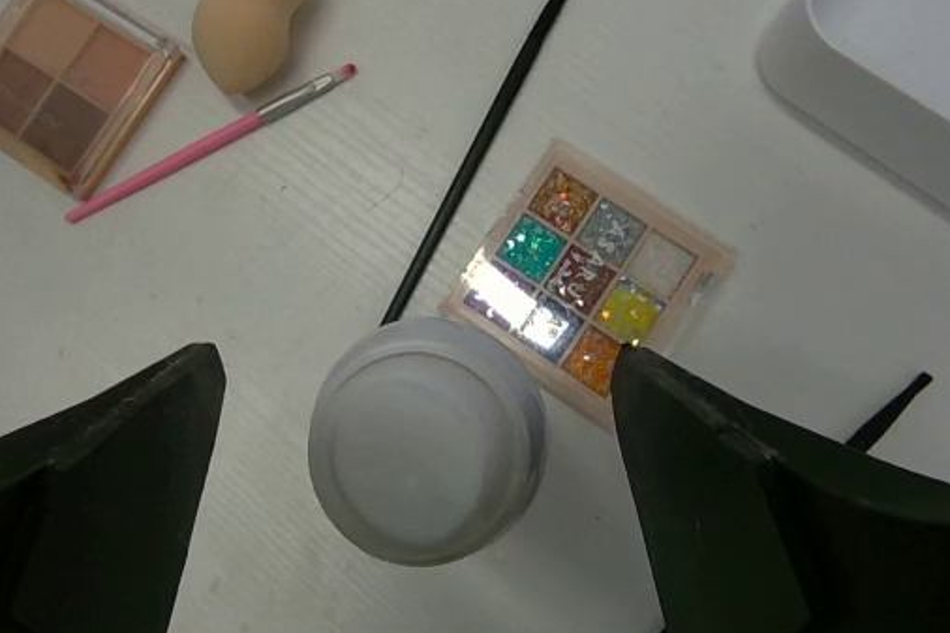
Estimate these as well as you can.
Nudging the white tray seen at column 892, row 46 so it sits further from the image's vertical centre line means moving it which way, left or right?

right

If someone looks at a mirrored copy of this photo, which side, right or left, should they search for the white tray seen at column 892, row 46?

left

